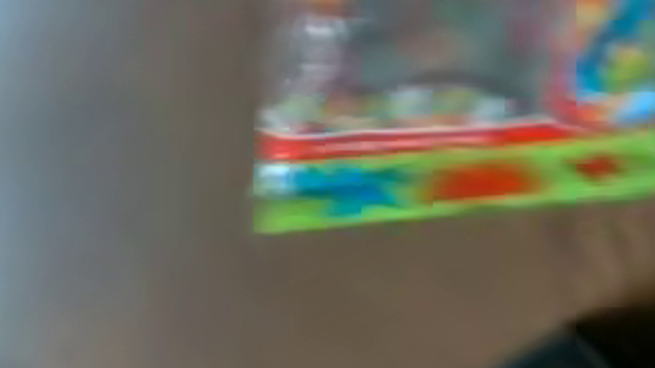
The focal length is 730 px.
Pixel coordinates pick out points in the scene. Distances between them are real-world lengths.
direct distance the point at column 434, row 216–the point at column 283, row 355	7.5 cm
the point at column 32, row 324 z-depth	24.5 cm
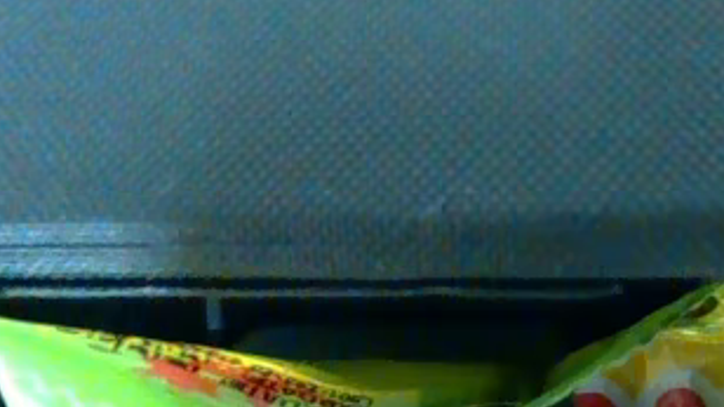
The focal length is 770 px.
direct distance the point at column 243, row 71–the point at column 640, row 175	3.5 cm
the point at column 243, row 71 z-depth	6.9 cm
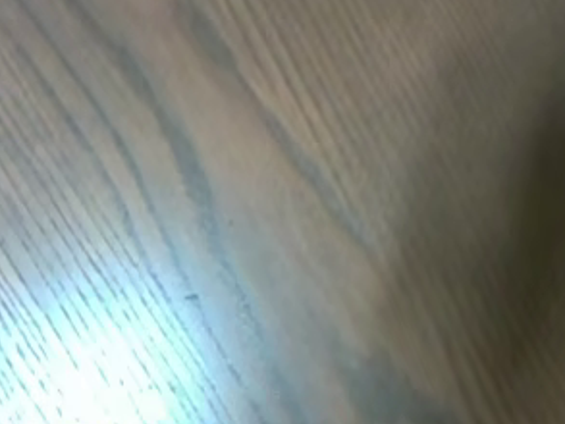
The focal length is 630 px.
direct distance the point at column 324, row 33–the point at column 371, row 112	4.6 cm
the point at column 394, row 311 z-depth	30.9 cm
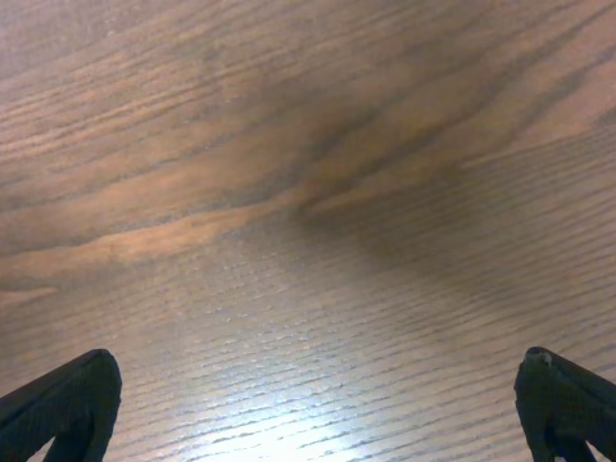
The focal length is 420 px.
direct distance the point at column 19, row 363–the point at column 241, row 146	16.0 cm
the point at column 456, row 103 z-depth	20.1 cm
